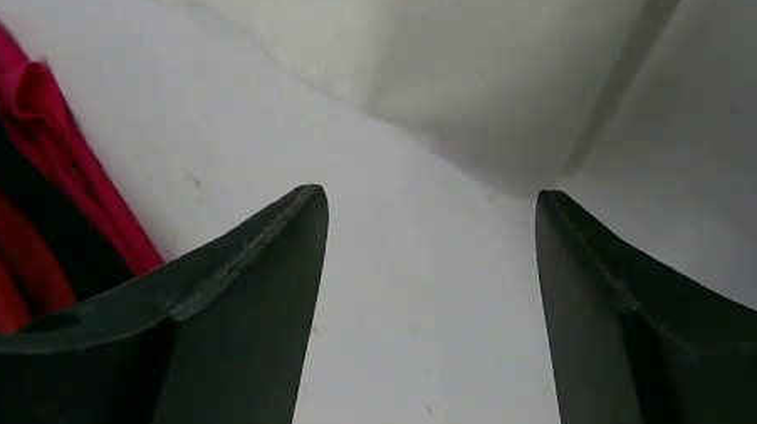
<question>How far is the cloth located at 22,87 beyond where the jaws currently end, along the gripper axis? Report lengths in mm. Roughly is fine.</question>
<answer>160 mm</answer>
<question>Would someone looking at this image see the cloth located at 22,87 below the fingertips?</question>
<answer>No</answer>
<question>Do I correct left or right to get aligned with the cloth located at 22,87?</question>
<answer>Left</answer>
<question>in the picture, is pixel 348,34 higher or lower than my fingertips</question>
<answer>Higher</answer>
